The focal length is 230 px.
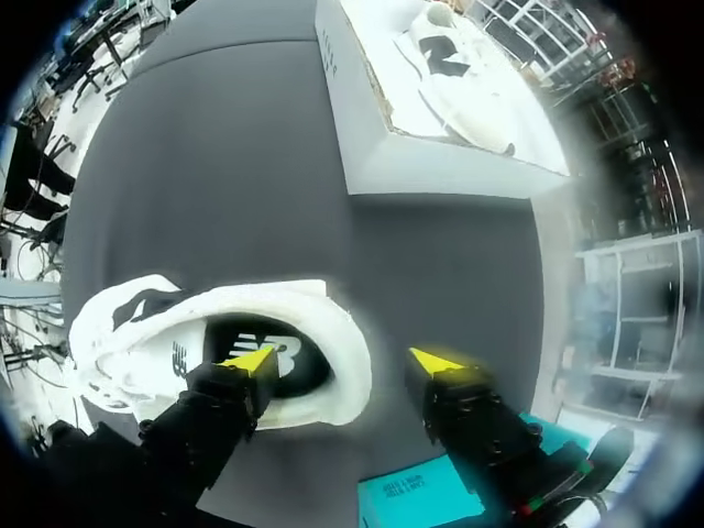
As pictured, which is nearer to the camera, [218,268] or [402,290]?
[218,268]

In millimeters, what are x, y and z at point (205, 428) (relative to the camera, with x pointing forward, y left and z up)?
(48, 42, -49)

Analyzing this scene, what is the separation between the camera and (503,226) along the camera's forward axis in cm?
25.0

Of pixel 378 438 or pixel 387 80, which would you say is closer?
pixel 378 438

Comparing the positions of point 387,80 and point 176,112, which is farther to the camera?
point 387,80

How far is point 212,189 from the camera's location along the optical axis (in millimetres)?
186

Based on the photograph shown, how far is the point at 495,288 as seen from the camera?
9.37 inches

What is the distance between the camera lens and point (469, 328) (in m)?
0.23

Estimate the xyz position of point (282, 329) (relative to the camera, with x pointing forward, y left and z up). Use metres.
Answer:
(0.147, 0.042, -0.041)

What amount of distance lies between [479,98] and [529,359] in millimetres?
365

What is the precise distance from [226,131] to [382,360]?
28.1cm

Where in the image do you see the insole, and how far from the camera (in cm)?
(288, 364), 14.1 cm

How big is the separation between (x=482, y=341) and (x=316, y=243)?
0.22 meters

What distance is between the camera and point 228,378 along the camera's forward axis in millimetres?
67

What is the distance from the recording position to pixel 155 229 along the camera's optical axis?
0.558ft

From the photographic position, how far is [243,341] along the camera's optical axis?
0.14m

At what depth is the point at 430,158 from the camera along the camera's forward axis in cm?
14.8

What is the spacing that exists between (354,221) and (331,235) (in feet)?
0.08
